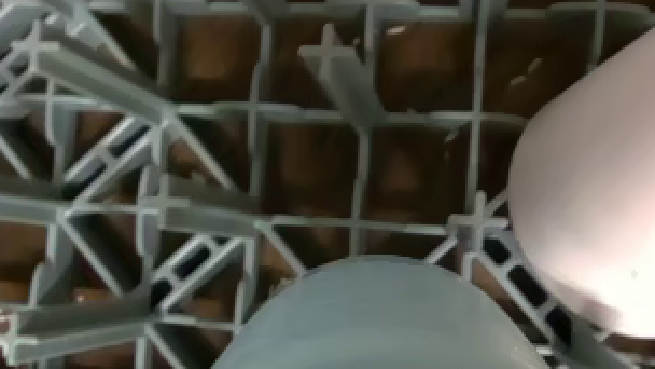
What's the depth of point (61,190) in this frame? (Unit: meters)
0.262 meters
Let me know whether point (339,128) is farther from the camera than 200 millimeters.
Yep
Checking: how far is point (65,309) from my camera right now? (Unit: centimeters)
21.0 centimeters
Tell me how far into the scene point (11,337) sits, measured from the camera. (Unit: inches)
7.3 inches
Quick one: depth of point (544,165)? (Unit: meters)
0.175 meters
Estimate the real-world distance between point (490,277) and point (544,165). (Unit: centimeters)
6.4 centimeters
